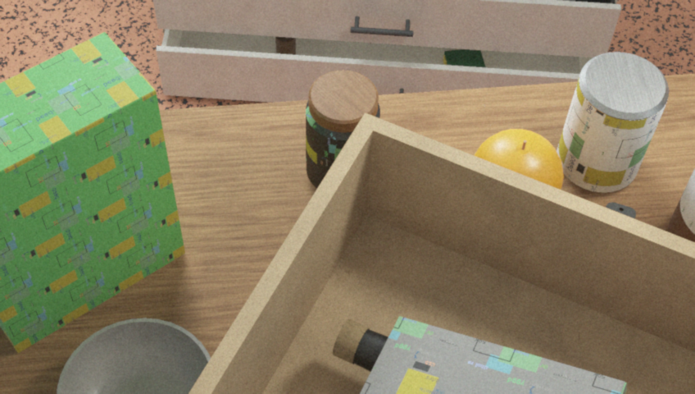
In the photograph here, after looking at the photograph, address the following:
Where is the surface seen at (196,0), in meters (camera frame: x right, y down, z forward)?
(-0.259, -0.336, 1.826)

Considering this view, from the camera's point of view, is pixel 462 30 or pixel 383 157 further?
pixel 462 30

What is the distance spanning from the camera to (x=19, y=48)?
2.064m

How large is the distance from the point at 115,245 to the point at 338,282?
0.185 metres

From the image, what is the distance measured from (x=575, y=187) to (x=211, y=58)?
1.068m

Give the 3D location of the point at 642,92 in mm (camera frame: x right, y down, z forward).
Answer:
(242, -86, 874)

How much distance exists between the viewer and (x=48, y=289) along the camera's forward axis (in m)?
0.811

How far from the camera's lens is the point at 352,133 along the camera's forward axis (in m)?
0.828

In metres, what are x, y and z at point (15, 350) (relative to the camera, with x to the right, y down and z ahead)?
(-0.264, 0.121, 0.846)

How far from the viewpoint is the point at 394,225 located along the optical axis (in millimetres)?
918

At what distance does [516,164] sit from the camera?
87.7cm

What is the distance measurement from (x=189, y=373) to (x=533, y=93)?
426mm

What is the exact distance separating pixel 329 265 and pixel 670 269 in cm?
26.6

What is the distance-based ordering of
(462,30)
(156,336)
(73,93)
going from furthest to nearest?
(462,30) → (156,336) → (73,93)

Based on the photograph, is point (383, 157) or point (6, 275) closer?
point (6, 275)

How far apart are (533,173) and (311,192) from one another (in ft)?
0.648

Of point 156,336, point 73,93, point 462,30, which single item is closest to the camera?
point 73,93

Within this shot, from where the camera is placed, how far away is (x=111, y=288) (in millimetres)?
866

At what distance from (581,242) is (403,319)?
15.1 centimetres

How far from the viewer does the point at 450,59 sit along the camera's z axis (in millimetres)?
2017

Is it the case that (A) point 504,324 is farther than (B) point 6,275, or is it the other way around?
(A) point 504,324

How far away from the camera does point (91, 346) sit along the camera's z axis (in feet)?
2.684

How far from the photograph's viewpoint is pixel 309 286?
835 mm
